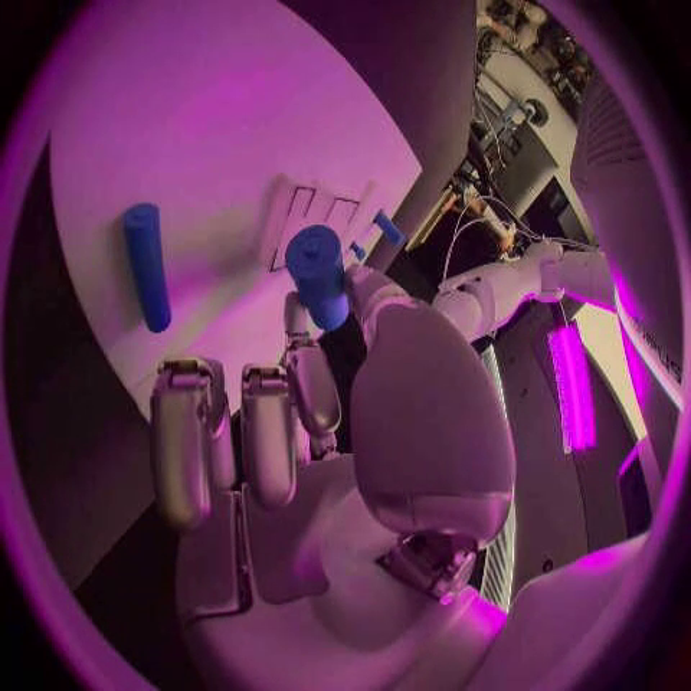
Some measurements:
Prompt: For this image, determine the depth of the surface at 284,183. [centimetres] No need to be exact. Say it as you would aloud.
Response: ten centimetres

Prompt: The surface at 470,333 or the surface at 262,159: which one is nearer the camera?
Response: the surface at 262,159

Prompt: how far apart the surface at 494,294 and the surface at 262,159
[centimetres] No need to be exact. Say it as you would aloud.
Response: forty-one centimetres

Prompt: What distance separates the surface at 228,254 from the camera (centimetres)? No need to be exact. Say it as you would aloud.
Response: ten centimetres

